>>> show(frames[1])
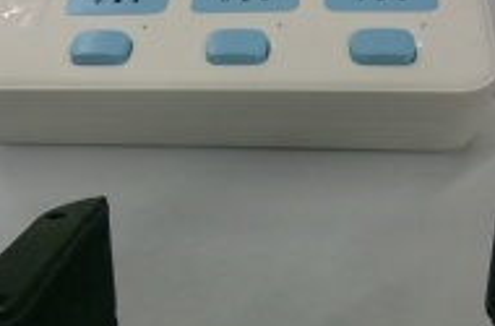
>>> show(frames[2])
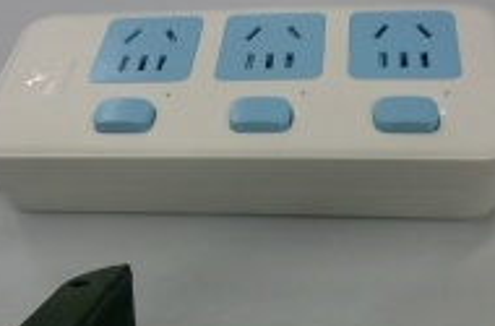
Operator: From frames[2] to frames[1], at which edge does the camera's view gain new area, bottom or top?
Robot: bottom
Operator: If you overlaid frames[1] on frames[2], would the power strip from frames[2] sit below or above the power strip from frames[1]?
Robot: below
